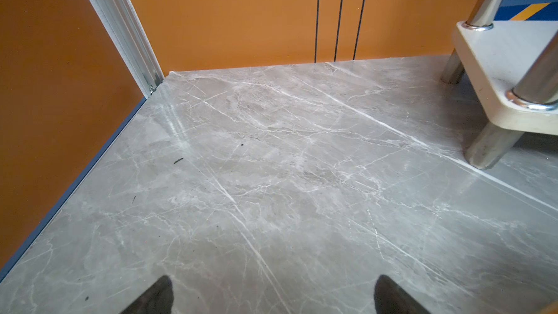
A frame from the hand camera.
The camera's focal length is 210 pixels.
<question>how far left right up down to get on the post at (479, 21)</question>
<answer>Right 0.250 m and up 0.123 m</answer>
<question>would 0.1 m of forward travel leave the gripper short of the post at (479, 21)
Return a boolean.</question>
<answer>True</answer>
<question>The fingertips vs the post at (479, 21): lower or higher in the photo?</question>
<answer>Lower</answer>
